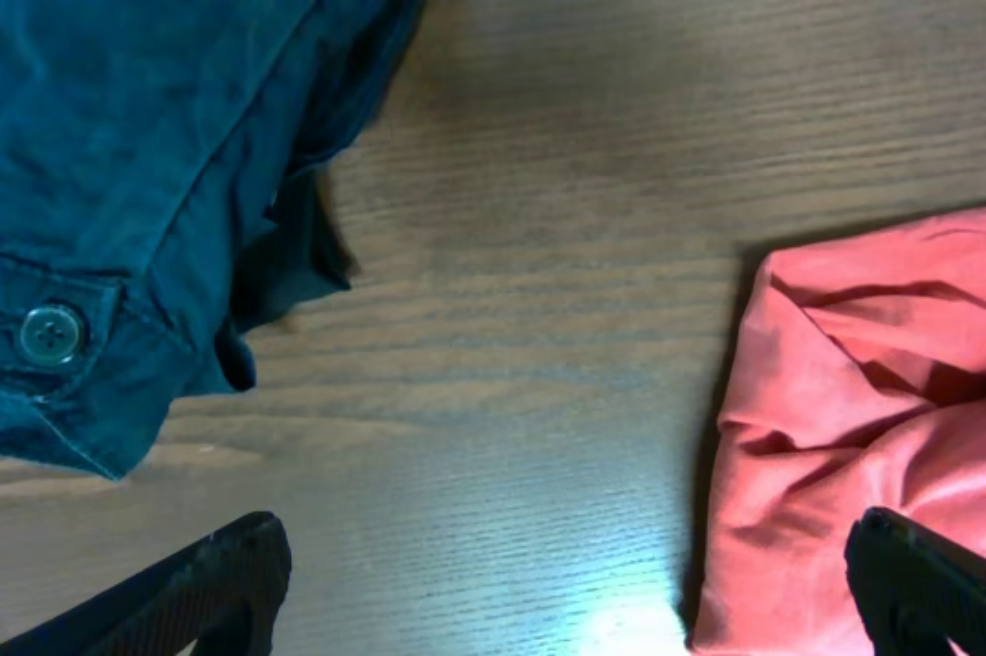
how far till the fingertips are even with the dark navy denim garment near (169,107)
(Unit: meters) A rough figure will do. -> Around 0.11 m forward.
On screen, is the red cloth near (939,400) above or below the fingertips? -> The red cloth near (939,400) appears above the fingertips in the picture.
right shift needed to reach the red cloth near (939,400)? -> Yes.
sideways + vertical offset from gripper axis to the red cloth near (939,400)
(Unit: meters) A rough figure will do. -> It's 0.17 m right and 0.08 m down in the gripper's frame.
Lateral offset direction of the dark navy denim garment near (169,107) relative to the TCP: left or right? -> Left, I think.
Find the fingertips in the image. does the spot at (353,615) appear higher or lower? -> The spot at (353,615) is lower in the image.
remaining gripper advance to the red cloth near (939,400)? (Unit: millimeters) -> The red cloth near (939,400): 166 mm.
